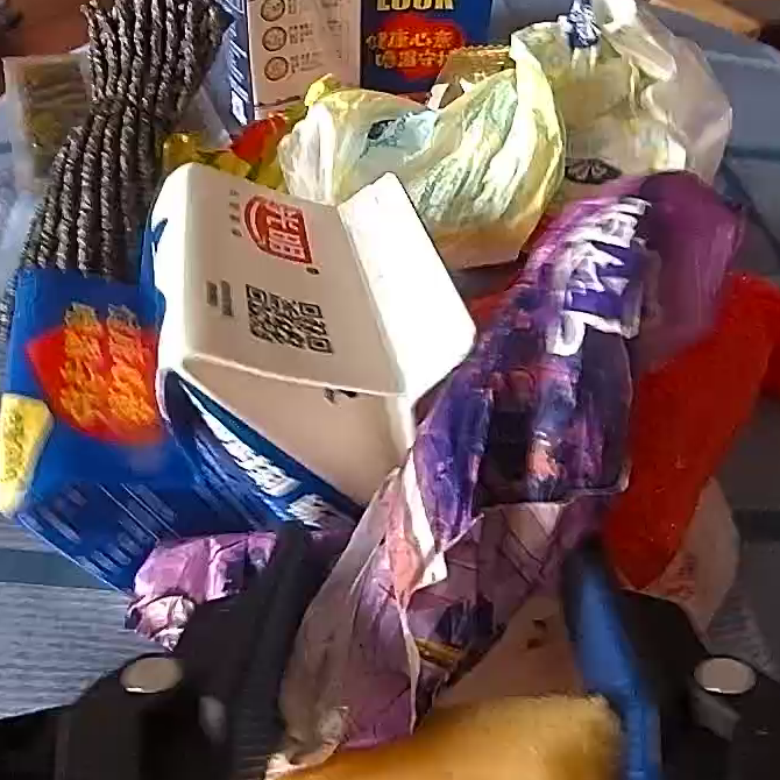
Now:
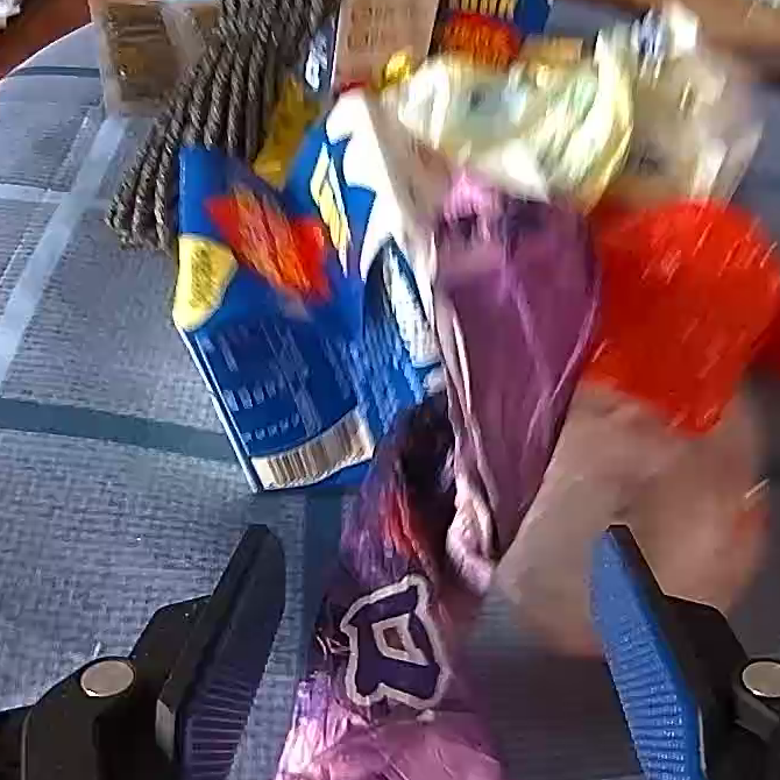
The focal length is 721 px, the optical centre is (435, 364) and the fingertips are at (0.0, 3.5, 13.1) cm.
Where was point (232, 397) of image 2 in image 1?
[88, 562]
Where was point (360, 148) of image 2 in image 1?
[170, 240]
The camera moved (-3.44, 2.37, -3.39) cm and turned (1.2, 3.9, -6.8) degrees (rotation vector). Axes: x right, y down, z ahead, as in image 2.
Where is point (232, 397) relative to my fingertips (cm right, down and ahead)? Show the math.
Match in image 1: (88, 562)
Lens distortion: too large to triangulate
Estimated depth ≈ 15.2 cm
Right of the camera = (x − centre x) × depth ÷ focal length = (232 − 435) × 15.2 ÷ 721 = -4.3 cm
Down from the camera = (y − centre y) × depth ÷ focal length = (397 − 364) × 15.2 ÷ 721 = 0.7 cm
From the fingertips = (right, down, depth) − fingertips = (-4.3, 0.7, 15.2) − (0.0, 3.5, 13.1) = (-4.3, -2.8, 2.1) cm
Between the fingers? no
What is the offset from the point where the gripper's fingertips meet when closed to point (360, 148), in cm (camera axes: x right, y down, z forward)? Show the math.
Match in image 1: (170, 240)
Lens distortion: large, but it mostly cancels out here
With the camera's turn undone = (170, 240) rotated by (-1.2, -3.9, 6.8) degrees = (130, 218)
Disparity in x = 130 − 360 = -230 px
Pixels from centre = 130 − 435 = -305 px
Depth = (focal length × move right − pixels from centre × move ahead) ÷ disparity = (721 × (-3.44) − (-305) × (-3.39)) ÷ (-230) = (-2480.24 − 1033.95) ÷ (-230) = -3514.19 ÷ (-230) = 15.3 cm
Right of the camera ≈ -1.7 cm
Down from the camera ≈ -4.7 cm
From the fingertips = (right, down, depth) − fingertips = (-1.7, -4.7, 15.3) − (0.0, 3.5, 13.1) = (-1.7, -8.2, 2.2) cm
Between the fingers? no
